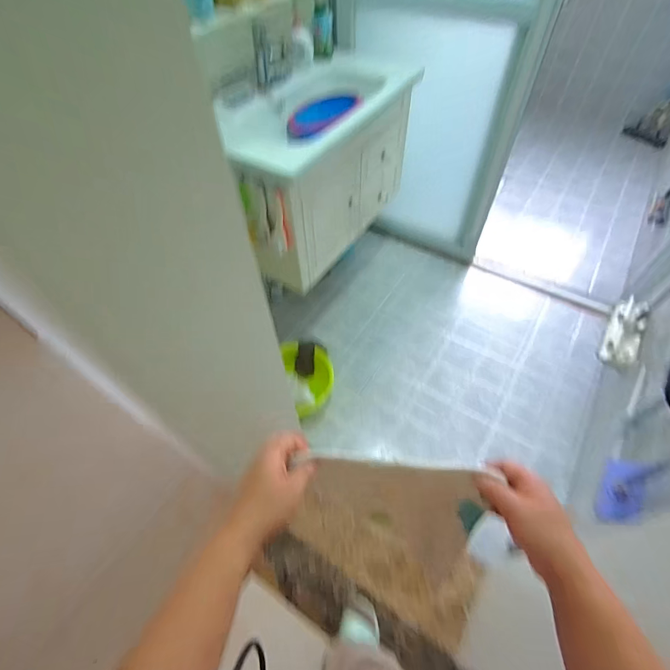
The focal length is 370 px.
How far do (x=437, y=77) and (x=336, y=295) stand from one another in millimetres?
1043

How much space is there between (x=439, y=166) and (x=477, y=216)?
30.1 cm

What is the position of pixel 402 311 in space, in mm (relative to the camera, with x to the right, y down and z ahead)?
(330, -114, 1810)

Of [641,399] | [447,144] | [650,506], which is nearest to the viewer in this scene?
[650,506]

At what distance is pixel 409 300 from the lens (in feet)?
6.11

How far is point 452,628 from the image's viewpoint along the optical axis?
1.08 meters

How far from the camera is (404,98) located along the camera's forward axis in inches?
55.48

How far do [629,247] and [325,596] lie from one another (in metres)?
2.47

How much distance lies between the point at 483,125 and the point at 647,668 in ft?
5.77

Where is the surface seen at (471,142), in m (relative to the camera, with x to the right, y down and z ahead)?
(0.609, -0.858, 1.643)

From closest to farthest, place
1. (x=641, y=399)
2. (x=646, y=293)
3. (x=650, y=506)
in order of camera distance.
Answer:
(x=650, y=506), (x=641, y=399), (x=646, y=293)

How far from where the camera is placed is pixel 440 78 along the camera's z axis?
1531mm

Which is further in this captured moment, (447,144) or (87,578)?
(447,144)

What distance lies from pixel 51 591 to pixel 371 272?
179.8 centimetres

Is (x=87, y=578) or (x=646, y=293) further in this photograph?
(x=646, y=293)

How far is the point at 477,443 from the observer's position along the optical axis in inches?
54.74

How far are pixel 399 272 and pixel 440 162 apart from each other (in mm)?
567

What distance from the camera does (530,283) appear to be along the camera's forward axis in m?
1.98

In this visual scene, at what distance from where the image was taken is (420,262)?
204.7 cm

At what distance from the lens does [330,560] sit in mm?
1189

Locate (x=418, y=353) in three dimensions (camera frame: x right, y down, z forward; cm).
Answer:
(37.7, 8.5, 166.2)

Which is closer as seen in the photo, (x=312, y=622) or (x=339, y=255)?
(x=312, y=622)
